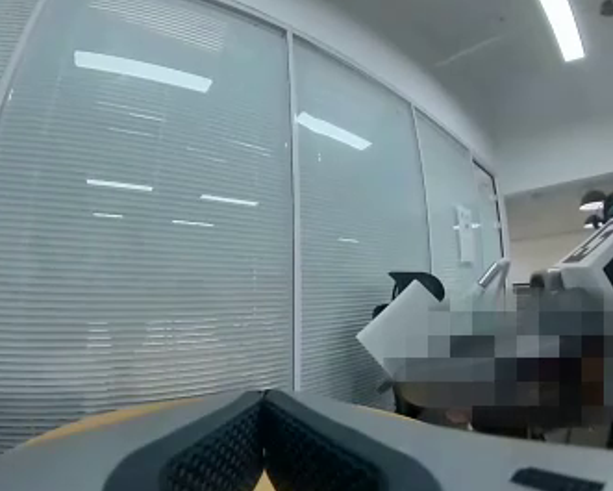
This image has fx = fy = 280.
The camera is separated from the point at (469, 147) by 2.55 metres.
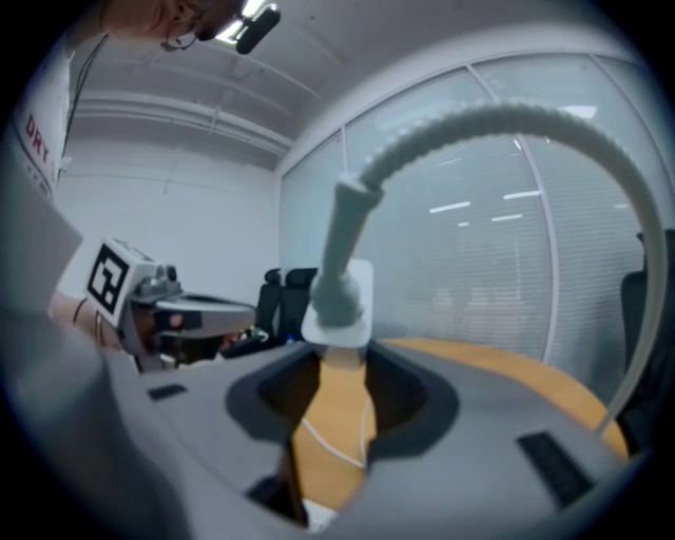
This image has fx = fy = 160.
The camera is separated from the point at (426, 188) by 0.73 metres.
